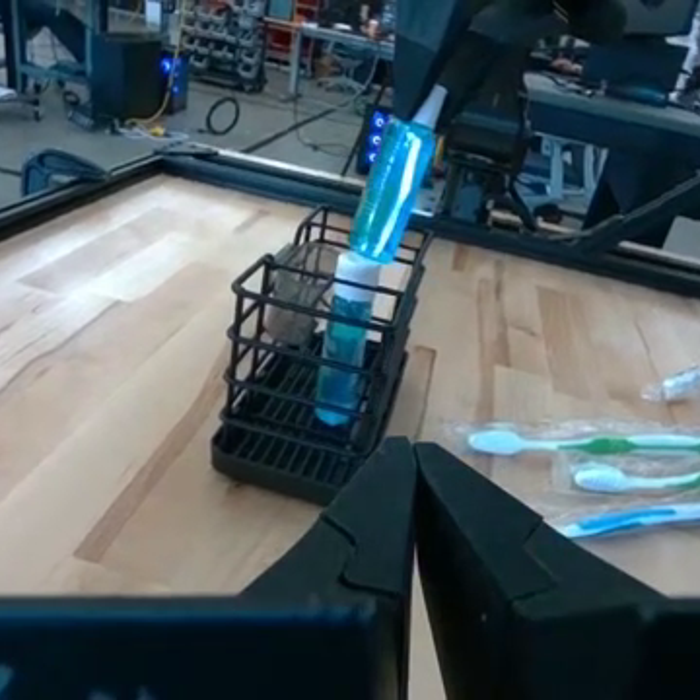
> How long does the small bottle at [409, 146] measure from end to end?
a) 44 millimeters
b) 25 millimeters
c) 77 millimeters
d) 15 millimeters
c
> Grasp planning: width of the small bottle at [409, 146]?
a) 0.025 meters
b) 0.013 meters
a
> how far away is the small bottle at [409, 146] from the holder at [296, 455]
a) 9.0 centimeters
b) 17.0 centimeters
b
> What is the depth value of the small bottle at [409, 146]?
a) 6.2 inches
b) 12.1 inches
b
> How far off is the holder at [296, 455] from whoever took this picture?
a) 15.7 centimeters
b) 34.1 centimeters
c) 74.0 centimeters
b
